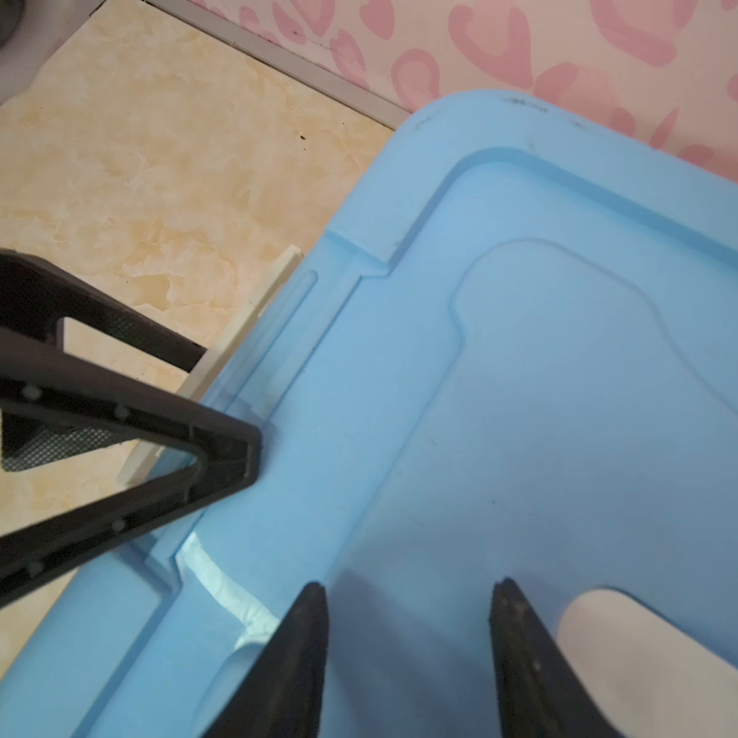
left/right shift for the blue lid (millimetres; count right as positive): +47
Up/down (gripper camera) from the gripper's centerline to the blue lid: up
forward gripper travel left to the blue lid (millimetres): 35
